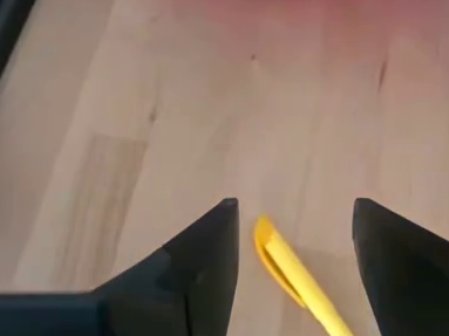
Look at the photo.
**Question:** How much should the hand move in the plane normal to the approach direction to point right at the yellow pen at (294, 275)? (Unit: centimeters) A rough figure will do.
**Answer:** 1 cm right; 7 cm down.

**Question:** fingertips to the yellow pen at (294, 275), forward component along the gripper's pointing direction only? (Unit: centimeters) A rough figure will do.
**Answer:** 7 cm.

